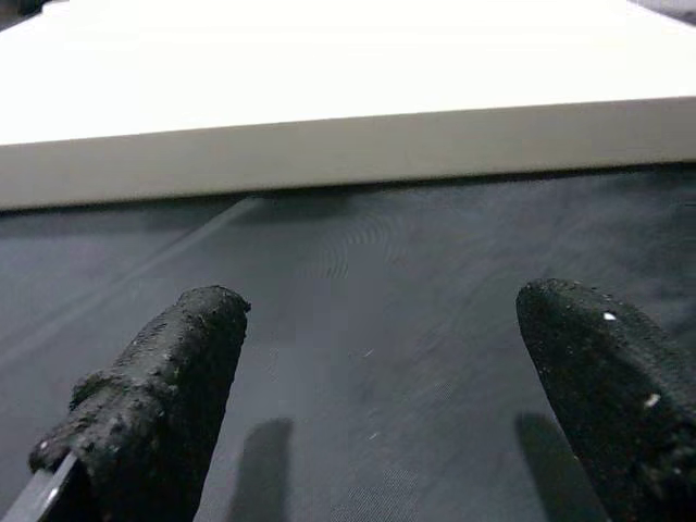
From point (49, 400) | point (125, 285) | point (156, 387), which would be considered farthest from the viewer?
point (125, 285)

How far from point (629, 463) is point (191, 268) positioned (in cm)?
14.3

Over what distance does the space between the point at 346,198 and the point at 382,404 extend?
0.298 feet

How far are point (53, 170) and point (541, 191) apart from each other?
204 millimetres

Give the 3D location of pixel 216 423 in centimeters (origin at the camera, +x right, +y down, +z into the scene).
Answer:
(-2.6, 3.1, 8.3)

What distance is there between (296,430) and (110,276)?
9.7 centimetres

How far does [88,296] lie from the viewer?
6.08 inches

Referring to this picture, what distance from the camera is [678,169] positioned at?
18.5 centimetres

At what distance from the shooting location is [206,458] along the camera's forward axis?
76 millimetres

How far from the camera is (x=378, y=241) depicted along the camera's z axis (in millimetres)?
166

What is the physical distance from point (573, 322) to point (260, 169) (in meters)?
0.145

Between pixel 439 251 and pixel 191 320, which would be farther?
pixel 439 251

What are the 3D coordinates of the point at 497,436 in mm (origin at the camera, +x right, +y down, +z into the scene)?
(36, 44, 108)

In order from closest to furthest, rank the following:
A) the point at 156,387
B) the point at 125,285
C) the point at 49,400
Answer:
the point at 156,387 < the point at 49,400 < the point at 125,285

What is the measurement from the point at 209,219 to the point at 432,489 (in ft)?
0.423

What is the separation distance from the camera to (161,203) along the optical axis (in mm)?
186

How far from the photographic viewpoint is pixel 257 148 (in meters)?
0.183

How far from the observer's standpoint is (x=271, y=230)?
0.172 meters

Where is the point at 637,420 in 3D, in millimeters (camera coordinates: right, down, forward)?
(40, 23, 61)

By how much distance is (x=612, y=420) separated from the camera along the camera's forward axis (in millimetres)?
67

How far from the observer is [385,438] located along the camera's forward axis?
112 mm

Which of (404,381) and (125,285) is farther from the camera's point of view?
(125,285)

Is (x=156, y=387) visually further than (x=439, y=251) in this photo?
No
